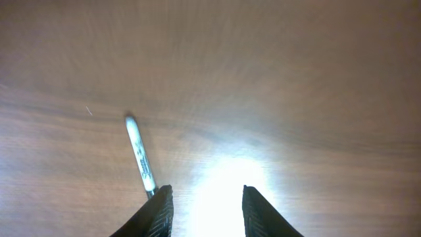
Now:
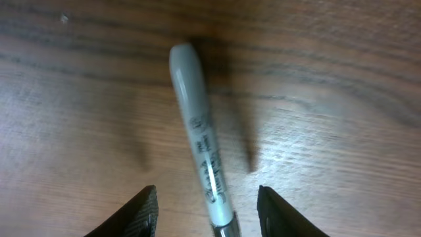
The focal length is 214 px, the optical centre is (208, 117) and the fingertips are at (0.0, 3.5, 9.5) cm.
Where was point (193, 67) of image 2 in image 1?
[133, 125]
